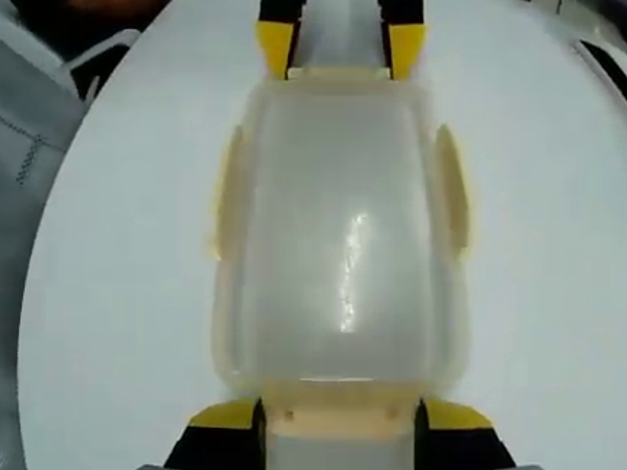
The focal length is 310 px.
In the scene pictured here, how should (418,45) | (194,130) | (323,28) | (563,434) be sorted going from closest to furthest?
(563,434) → (418,45) → (194,130) → (323,28)

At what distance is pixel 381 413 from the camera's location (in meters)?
0.107

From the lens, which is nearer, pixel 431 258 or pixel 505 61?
pixel 431 258

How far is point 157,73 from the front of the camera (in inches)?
8.25

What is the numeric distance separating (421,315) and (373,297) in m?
0.023

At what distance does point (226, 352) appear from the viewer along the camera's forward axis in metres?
0.127

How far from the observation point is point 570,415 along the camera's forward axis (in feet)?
0.322

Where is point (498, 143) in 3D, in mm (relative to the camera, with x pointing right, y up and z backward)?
(111, 59, -159)

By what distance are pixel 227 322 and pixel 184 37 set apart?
0.262 m

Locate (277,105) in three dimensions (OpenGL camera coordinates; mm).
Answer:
(-23, 80, -177)

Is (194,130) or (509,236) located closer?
(509,236)

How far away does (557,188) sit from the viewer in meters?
0.146

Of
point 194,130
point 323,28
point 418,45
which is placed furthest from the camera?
point 323,28

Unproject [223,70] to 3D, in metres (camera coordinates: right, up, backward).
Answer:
(-0.067, 0.122, -0.198)

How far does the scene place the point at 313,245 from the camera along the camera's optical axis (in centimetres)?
14.2

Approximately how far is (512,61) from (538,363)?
236 mm

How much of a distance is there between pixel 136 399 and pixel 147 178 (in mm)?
126

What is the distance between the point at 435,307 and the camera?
5.02 inches

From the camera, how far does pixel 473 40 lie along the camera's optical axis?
20.3cm

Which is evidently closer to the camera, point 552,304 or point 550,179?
point 552,304

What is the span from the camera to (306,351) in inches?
4.92

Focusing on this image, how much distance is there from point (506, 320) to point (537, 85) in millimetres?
200

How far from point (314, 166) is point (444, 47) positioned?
159mm
